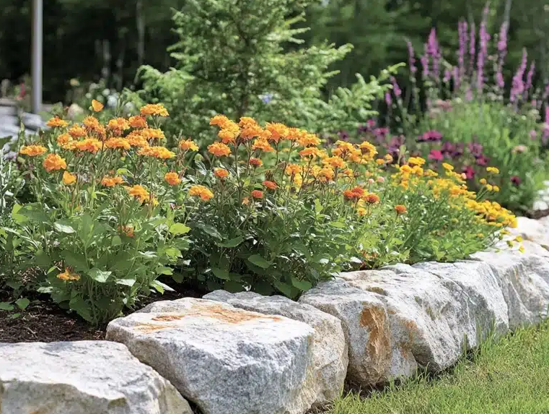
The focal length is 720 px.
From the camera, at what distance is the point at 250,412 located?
2574 mm

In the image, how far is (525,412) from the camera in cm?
281

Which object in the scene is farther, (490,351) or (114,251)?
(490,351)

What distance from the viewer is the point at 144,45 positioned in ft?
84.0

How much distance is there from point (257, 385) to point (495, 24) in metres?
22.9

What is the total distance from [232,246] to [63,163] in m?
0.83

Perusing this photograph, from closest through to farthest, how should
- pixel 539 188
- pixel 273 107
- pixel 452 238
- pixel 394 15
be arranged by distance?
1. pixel 452 238
2. pixel 273 107
3. pixel 539 188
4. pixel 394 15

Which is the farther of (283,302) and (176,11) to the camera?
(176,11)

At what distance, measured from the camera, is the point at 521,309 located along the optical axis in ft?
14.0

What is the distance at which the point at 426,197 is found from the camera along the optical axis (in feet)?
14.6

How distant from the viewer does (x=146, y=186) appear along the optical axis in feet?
10.6

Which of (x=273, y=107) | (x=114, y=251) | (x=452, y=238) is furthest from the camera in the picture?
(x=273, y=107)

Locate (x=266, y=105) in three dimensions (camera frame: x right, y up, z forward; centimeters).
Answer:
(-7, 84, 601)

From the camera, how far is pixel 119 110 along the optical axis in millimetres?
3842

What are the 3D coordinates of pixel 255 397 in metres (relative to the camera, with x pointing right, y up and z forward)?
(-0.07, -0.67, 2.56)

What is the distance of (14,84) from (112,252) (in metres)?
25.1

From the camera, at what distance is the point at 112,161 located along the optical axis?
3.43 metres

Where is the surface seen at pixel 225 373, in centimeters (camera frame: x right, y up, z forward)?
(-17, -57, 250)

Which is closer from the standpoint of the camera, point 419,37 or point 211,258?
point 211,258

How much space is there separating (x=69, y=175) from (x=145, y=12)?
21.8 metres

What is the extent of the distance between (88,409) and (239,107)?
417 cm

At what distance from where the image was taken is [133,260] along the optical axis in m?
2.82

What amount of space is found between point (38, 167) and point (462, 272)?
226 cm
